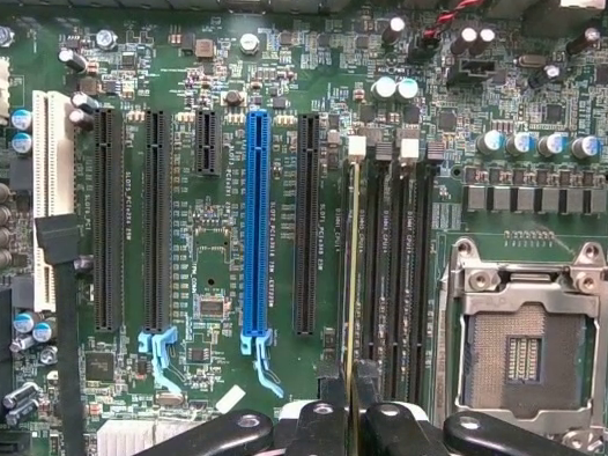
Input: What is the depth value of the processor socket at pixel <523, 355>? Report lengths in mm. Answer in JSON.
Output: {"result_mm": 192}
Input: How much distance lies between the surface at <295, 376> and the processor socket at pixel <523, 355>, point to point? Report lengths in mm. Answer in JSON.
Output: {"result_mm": 98}
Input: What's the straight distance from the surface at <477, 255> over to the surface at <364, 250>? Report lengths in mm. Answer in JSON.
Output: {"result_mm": 49}
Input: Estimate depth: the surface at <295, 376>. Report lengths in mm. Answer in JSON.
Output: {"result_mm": 195}
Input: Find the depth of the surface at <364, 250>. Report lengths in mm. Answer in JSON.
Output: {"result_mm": 191}
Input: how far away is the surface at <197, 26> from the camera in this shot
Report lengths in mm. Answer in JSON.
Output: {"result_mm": 188}
